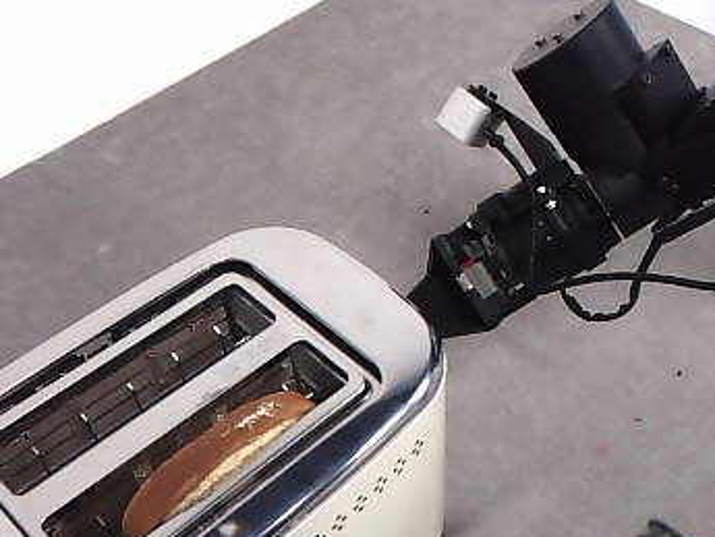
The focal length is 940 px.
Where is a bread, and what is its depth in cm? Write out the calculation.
Position in the image: (208, 459)
Opposite edges: (123, 525), (297, 394)
Apparent span = sqrt((297 - 123)^2 + (525 - 394)^2) = 218 px
Physical span: about 9.5 cm
Distance from the camera = focal length * physical span / apparent span = 940 * 9.5 / 218 = 41.0 cm
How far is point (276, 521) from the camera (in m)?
0.388
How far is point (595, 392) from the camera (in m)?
0.658
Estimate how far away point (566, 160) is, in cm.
54.0
